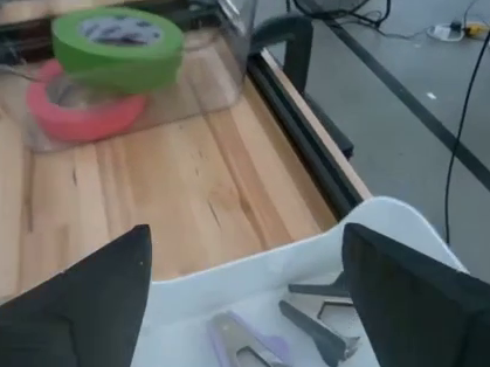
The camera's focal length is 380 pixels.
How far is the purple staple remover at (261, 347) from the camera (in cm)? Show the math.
Physical size ≈ 4.8 cm
Endpoints: (213, 347), (288, 347)
Size in pixels = 288 - 213 = 75 px
Depth = focal length · physical size / size in pixels = 380 · 4.8 / 75 = 24.3 cm
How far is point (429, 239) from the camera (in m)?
0.213
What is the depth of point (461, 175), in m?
1.409
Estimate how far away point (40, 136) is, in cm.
35.7
